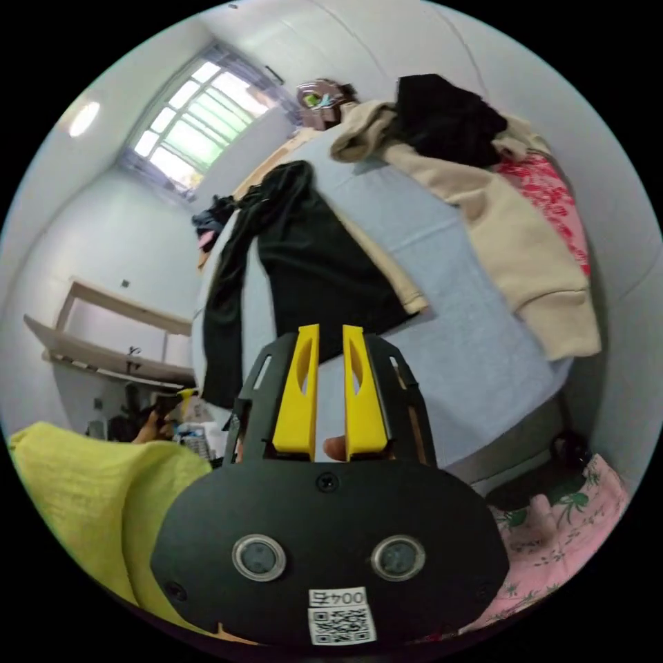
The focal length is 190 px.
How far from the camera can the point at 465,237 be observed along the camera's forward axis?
6.99 inches

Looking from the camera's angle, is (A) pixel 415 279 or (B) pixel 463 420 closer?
(B) pixel 463 420

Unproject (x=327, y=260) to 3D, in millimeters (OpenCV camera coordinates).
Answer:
(-9, -112, 275)

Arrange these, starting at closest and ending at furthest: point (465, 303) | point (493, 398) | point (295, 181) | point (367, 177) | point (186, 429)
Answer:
point (493, 398), point (465, 303), point (367, 177), point (295, 181), point (186, 429)

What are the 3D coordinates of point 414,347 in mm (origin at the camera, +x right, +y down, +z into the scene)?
(83, 12, 185)

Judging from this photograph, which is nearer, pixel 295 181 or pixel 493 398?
pixel 493 398

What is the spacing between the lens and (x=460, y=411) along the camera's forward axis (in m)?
0.144

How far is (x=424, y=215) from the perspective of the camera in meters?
0.213

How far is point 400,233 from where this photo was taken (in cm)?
22.7

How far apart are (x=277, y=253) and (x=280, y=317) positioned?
140 mm

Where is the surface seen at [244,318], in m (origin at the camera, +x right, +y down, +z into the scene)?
(-0.185, -0.035, 0.378)

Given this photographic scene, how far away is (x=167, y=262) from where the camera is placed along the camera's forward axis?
174.7cm

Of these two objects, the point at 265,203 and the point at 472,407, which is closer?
the point at 472,407

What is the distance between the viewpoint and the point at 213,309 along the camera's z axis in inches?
18.01

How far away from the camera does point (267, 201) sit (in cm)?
42.9

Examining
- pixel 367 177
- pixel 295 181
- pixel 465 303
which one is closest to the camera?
pixel 465 303

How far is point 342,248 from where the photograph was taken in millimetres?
266

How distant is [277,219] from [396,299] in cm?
36.8

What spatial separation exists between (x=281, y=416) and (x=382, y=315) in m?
0.171

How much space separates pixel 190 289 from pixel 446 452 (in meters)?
2.608

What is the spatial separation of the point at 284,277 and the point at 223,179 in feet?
10.514

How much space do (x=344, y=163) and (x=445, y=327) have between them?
0.438m

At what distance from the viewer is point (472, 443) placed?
5.06 inches
